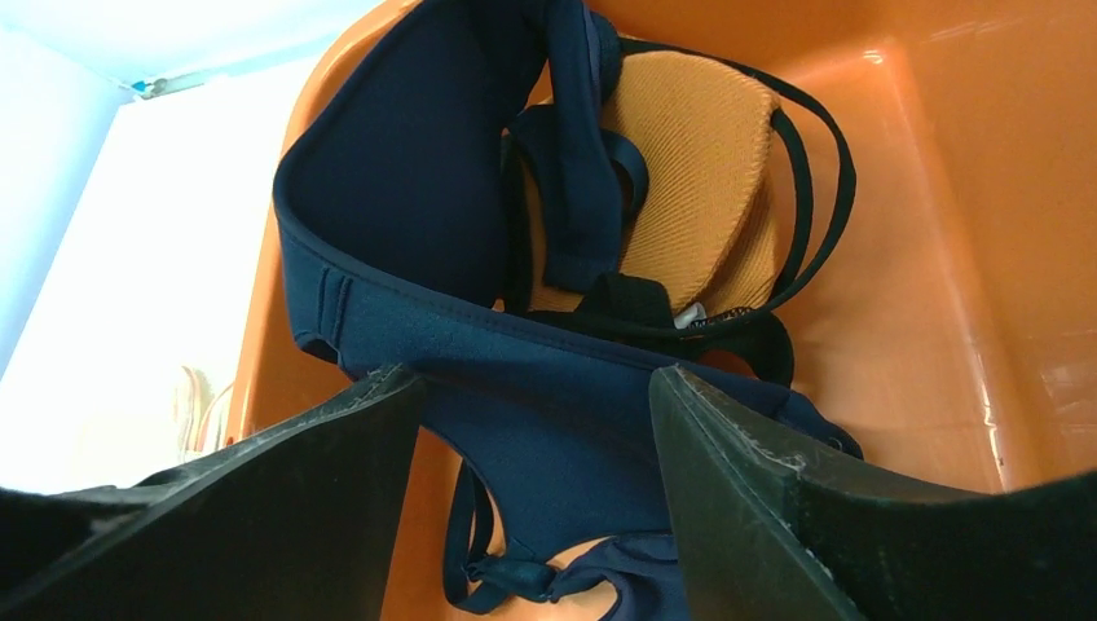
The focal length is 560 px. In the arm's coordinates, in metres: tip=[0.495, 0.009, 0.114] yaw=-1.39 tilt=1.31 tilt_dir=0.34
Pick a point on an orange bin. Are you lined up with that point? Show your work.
Orange bin: at (942, 317)
Going straight down, the gripper lands at: (532, 378)
Offset right in the picture ≈ 0.103 m
Offset up in the picture ≈ 0.028 m
Picture right, in the arm's axes = (cos(yaw), sin(yaw)) = (cos(-1.39), sin(-1.39)) = (0.180, -0.984)
Picture up, in the arm's axes = (-sin(yaw), cos(yaw)) = (0.984, 0.180)
Move = offset right · picture right + offset up · picture up = 0.103 · (0.180, -0.984) + 0.028 · (0.984, 0.180) = (0.046, -0.096) m
New position = tip + move = (0.495, 0.009) + (0.046, -0.096) = (0.541, -0.087) m
Distance to move = √(0.046² + (-0.096)²) = 0.106 m
Lined up (within 0.02 m)? 0.106 ≥ 0.02, so no
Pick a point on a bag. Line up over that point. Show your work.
Bag: at (401, 212)
Going straight down, the gripper lands at: (532, 378)
Offset right in the picture ≈ -0.043 m
Offset up in the picture ≈ 0.059 m
Picture right, in the arm's axes = (cos(yaw), sin(yaw)) = (cos(-1.39), sin(-1.39)) = (0.180, -0.984)
Picture up, in the arm's axes = (-sin(yaw), cos(yaw)) = (0.984, 0.180)
Move = offset right · picture right + offset up · picture up = -0.043 · (0.180, -0.984) + 0.059 · (0.984, 0.180) = (0.050, 0.053) m
New position = tip + move = (0.495, 0.009) + (0.050, 0.053) = (0.545, 0.062) m
Distance to move = √(0.050² + 0.053²) = 0.073 m
Lined up before moving (within 0.02 m)? 0.073 ≥ 0.02, so no
